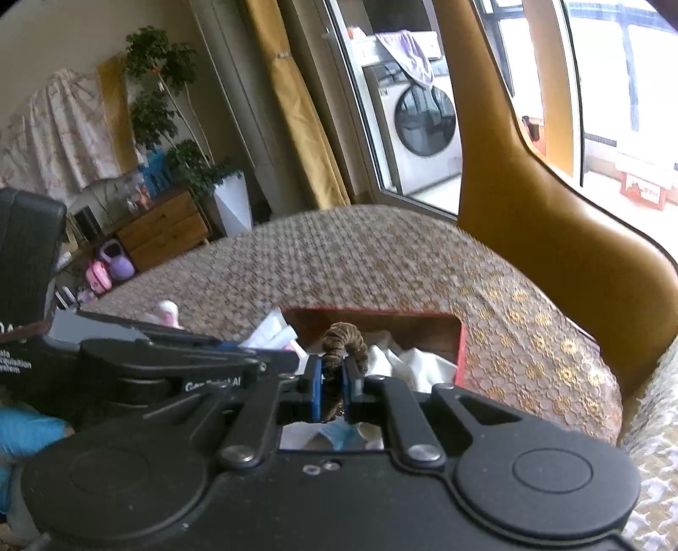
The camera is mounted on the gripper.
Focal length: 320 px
estimated depth of pixel (145, 105) = 1.29 m.
depth separation pixel (453, 255) to pixel (216, 154) = 1.29 m.
distance camera to pixel (355, 126) = 1.47 m.
depth margin pixel (459, 169) over pixel (262, 245) = 1.27 m.
depth of pixel (504, 435) = 0.06 m.
